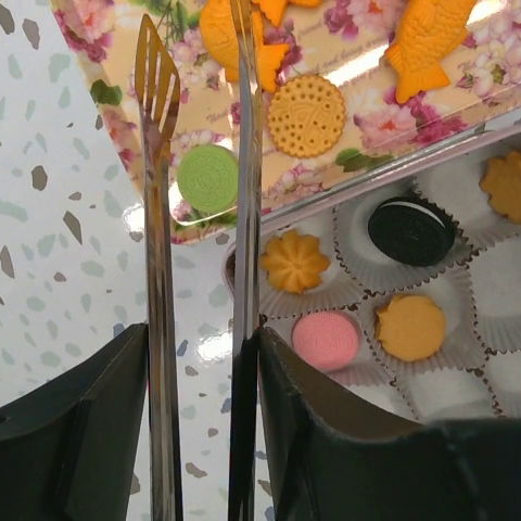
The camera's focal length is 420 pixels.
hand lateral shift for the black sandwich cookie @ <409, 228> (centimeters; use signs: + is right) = +11.2
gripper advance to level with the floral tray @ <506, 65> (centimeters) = 15.7
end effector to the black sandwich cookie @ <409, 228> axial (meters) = 0.091
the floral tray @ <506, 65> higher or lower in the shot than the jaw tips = higher
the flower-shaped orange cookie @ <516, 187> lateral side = right
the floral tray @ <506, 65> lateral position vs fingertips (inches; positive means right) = +6.6
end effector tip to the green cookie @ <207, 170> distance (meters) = 0.157
